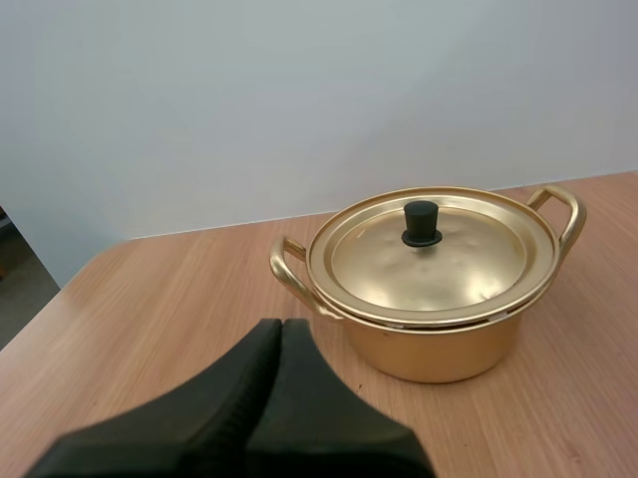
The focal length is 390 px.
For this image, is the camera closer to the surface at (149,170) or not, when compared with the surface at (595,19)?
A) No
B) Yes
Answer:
A
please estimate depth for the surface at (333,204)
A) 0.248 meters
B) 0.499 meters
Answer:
B
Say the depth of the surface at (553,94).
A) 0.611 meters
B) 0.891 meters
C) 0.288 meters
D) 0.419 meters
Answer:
D
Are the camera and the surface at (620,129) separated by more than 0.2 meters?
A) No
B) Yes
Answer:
B
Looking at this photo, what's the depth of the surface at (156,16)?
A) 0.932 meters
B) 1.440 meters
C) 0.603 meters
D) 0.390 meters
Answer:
D
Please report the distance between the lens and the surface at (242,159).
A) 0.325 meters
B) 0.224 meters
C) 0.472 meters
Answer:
C
